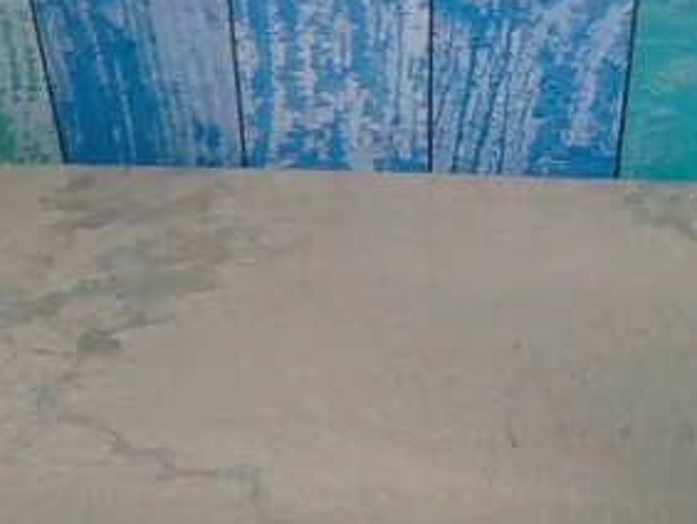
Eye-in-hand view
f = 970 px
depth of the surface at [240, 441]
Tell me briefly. The camera sees the surface at [240, 441] at a depth of 12.3 in.
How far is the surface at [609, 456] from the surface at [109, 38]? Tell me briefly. The distance separating the surface at [609, 456] and the surface at [109, 38] is roughly 12.8 in.
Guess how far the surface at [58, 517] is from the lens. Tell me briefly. Along the camera's viewing axis, the surface at [58, 517] is 11.3 in out.
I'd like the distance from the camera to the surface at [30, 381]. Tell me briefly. Measured from the camera, the surface at [30, 381] is 13.6 in away.
